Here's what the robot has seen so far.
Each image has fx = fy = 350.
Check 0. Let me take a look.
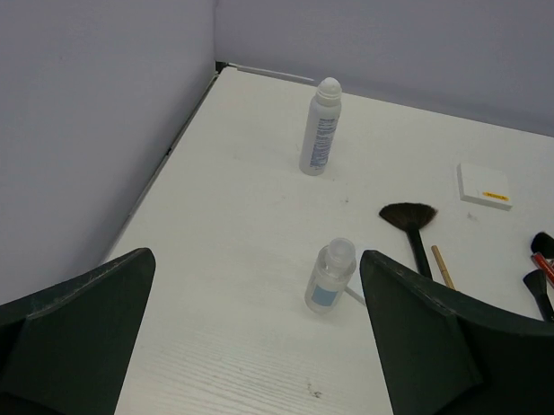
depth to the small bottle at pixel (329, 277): 354mm
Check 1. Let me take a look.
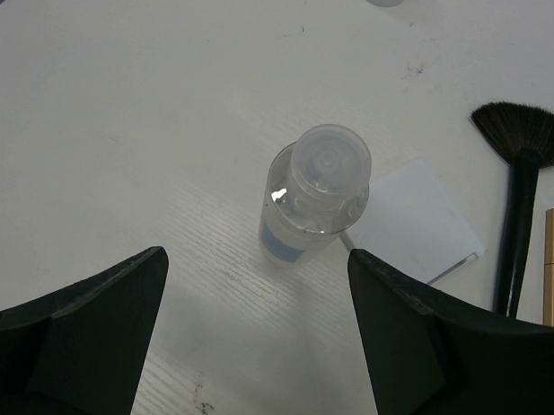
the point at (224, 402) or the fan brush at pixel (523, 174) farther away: the fan brush at pixel (523, 174)
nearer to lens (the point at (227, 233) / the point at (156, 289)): the point at (156, 289)
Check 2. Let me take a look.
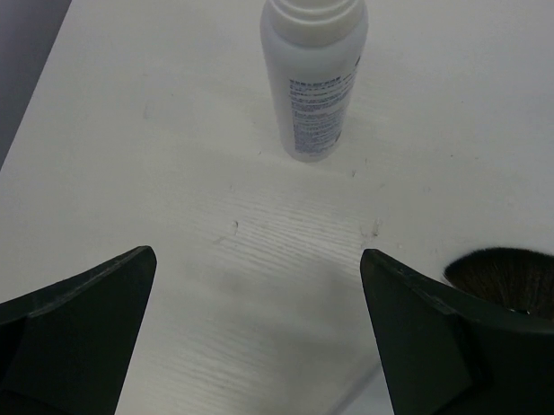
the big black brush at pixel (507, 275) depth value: 221mm
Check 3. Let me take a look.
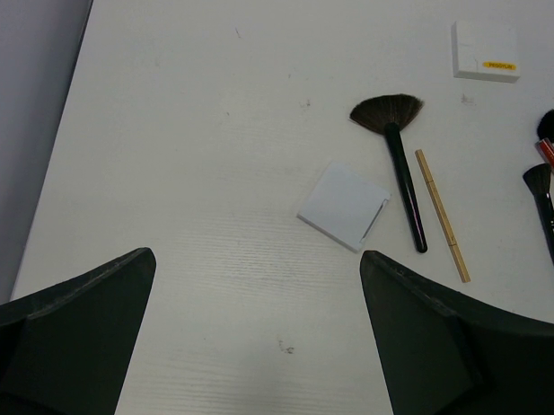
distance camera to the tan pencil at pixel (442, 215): 379mm
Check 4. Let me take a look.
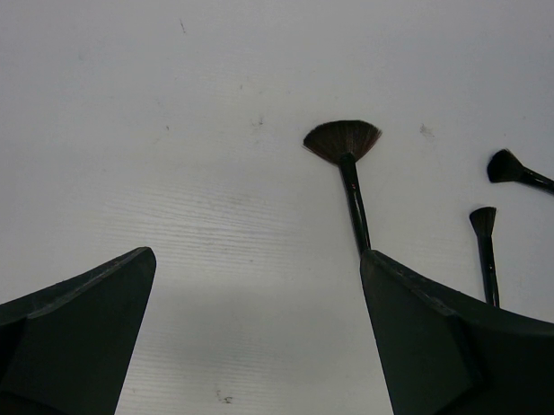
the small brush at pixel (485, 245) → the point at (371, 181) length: 147mm
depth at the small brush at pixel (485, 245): 389mm
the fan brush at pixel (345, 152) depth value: 372mm
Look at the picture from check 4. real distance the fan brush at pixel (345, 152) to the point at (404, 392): 295mm
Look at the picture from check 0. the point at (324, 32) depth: 669mm
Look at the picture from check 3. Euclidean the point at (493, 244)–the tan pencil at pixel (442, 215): 63mm
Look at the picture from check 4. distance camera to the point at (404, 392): 102mm
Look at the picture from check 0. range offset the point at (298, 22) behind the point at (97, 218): 210mm
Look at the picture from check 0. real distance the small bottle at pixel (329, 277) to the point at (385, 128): 394mm
